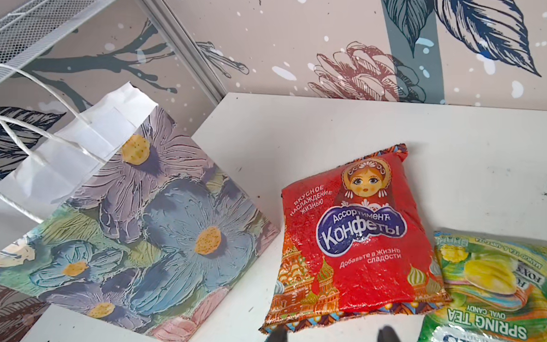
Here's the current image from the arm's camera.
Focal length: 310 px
1. Which is closer: pixel <379, 112>, pixel <212, 54>?
pixel <379, 112>
2. Which is more close to camera, pixel <200, 60> or pixel <538, 18>?
pixel <538, 18>
3. How far from pixel <444, 199> is pixel <212, 54> (m)?
0.677
4. dist pixel <392, 195> to pixel <538, 18> (m)?
0.292
5. Tell me the distance between the camera and pixel <392, 195>. Measure in m.
0.401
6. Check whether the distance from the camera to pixel <444, 199> exceeds 0.89 meters. (Y/N)
N
7. Camera distance of pixel <490, 247> (m)?
0.316
